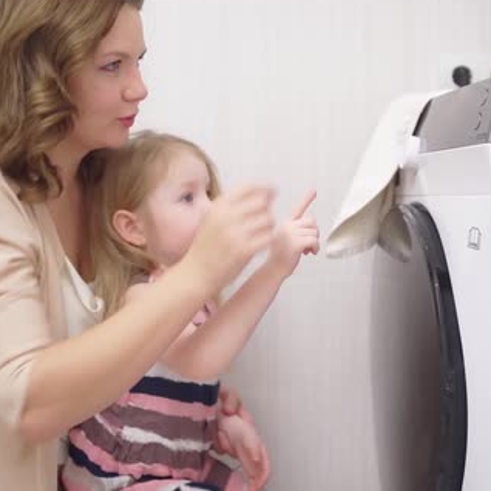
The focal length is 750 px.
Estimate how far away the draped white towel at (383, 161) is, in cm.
109.4
